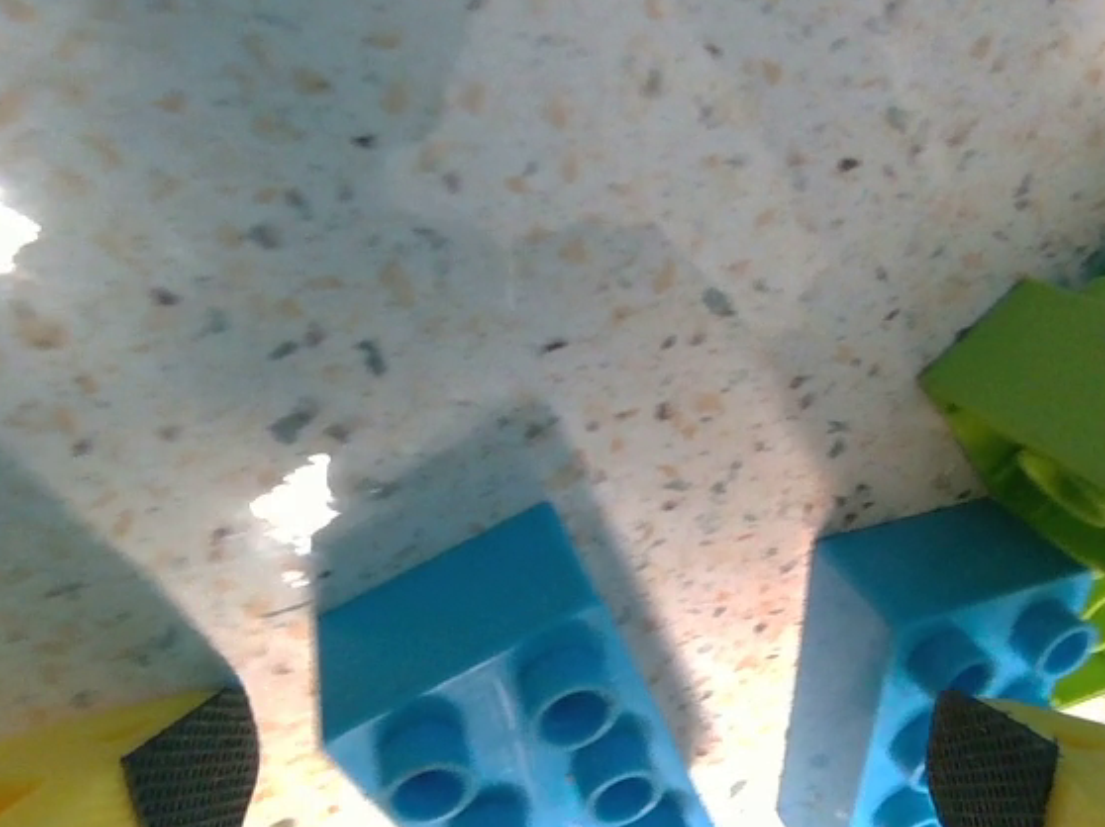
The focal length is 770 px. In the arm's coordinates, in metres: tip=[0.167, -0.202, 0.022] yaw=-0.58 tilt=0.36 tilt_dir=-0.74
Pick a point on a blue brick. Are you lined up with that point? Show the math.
Blue brick: pixel (490, 711)
Spot straight below the gripper: (590, 734)
Error right in the picture: about -0.012 m
Error up in the picture: about 0.013 m
Picture right, in the arm's axes = (cos(yaw), sin(yaw)) = (cos(-0.58), sin(-0.58)) = (0.836, -0.548)
Picture up, in the arm's axes = (-sin(yaw), cos(yaw)) = (0.548, 0.836)
Move = error right * picture right + error up * picture up = -0.012 * (0.836, -0.548) + 0.013 * (0.548, 0.836) = (-0.003, 0.017) m
Goal = tip + move = (0.167, -0.202) + (-0.003, 0.017) = (0.164, -0.185) m
Length of the move = sqrt((-0.003)^2 + 0.017^2) = 0.017 m
Lined up (within 0.02 m)? 0.017 < 0.02, so yes
